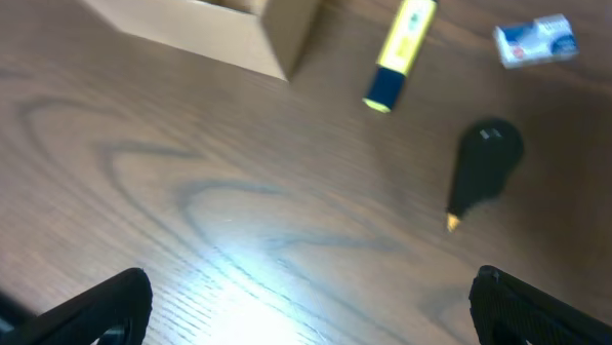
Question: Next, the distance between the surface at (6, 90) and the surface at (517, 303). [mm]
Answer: 479 millimetres.

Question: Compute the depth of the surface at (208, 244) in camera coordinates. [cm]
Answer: 29.8 centimetres.

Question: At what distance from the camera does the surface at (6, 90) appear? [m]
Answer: 0.355 metres.

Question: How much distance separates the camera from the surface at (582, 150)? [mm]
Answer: 268 millimetres.

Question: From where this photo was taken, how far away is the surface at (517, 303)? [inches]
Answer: 2.9 inches.

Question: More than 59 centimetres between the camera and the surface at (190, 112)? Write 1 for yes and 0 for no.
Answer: 0

